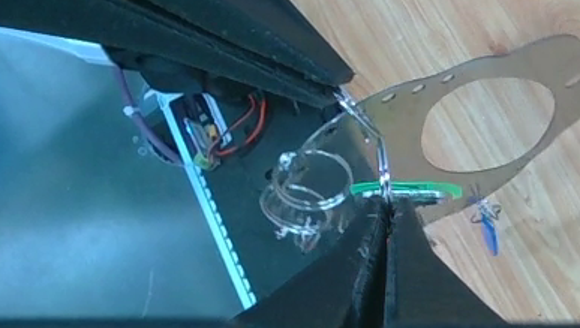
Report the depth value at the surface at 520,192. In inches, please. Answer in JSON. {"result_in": 15.9}
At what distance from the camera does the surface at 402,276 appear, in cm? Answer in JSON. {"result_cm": 9.5}
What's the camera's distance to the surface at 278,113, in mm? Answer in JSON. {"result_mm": 489}
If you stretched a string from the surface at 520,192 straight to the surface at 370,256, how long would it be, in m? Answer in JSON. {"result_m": 0.328}
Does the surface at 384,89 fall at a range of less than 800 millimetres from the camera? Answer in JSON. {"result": true}
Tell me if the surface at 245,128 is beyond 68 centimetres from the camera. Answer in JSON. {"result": false}
